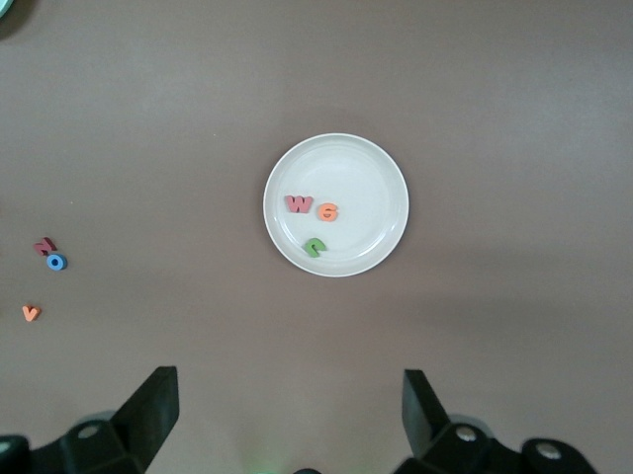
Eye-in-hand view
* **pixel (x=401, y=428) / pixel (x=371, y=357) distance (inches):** 5.4
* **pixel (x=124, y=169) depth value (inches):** 21.6
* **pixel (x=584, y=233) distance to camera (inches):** 21.2
